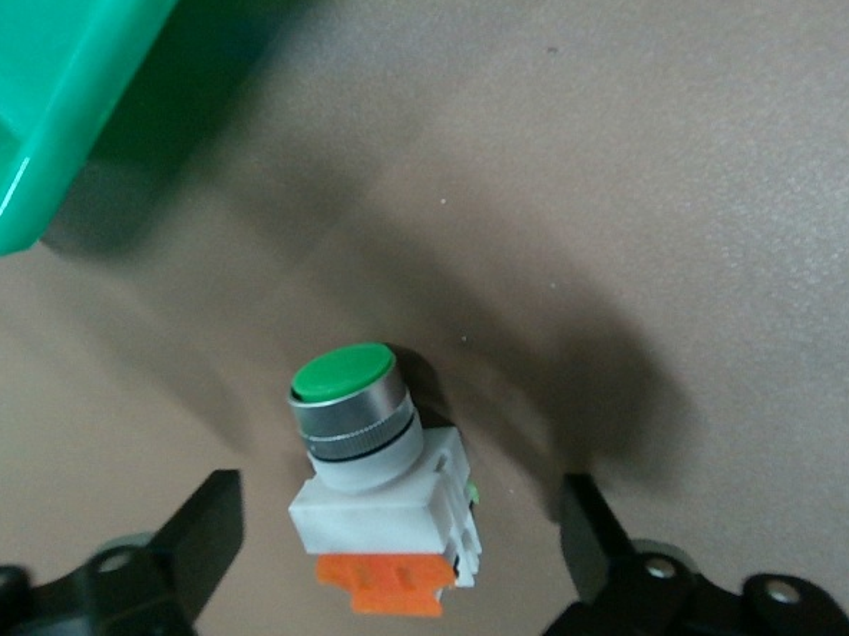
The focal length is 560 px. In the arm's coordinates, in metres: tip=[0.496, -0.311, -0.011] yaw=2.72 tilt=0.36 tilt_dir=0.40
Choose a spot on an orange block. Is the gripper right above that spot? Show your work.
Orange block: at (392, 582)
Where the gripper would land: (402, 508)
Gap right in the picture ≈ 0.008 m
Gap up in the picture ≈ 0.007 m (measured in the arm's xy plane; from this camera angle, the point appears below the landing spot)
Picture right, in the arm's axes = (cos(yaw), sin(yaw)) = (cos(2.72), sin(2.72)) = (-0.912, 0.409)
Picture up, in the arm's axes = (-sin(yaw), cos(yaw)) = (-0.409, -0.912)
Move = gap right × picture right + gap up × picture up = 0.008 × (-0.912, 0.409) + 0.007 × (-0.409, -0.912) = (-0.010, -0.003) m
Goal = tip + move = (0.496, -0.311) + (-0.010, -0.003) = (0.486, -0.314) m
Length of the move = √((-0.010)² + (-0.003)²) = 0.010 m
Lined up (within 0.02 m)? 0.010 < 0.02, so yes
